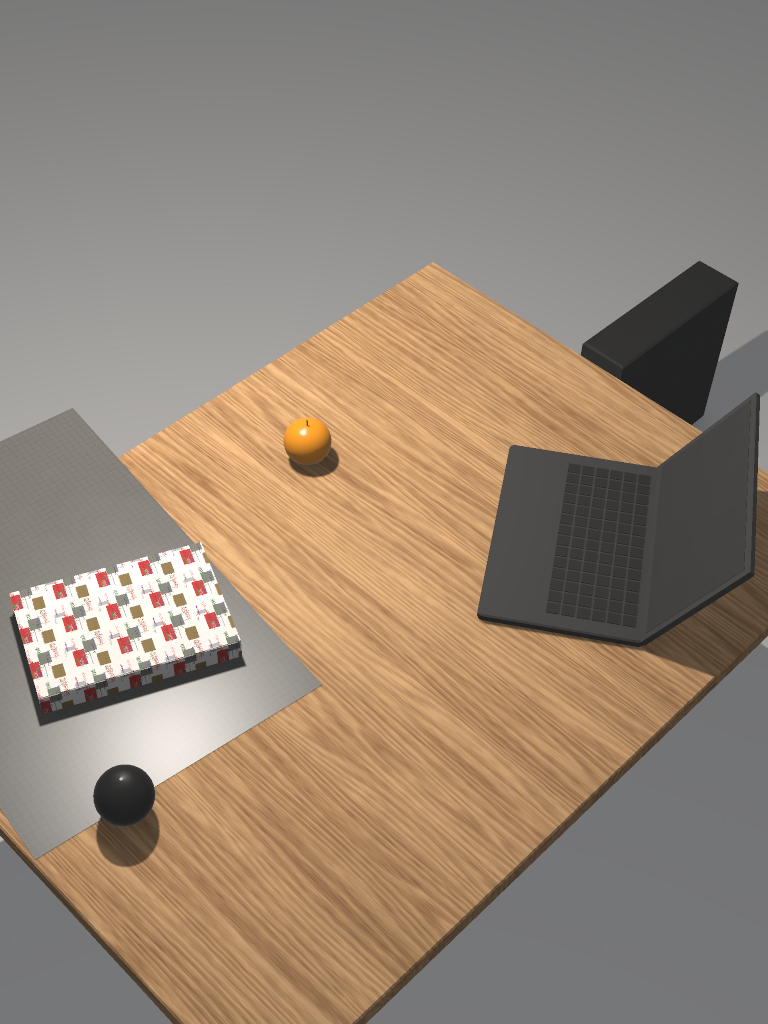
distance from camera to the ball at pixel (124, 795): 1.55 m.
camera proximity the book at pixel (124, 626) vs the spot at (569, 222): The book at pixel (124, 626).
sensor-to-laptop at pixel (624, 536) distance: 1.88 m.
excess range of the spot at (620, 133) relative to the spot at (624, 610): 2.30 m.
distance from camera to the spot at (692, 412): 3.26 m.
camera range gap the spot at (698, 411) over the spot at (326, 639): 1.51 m.
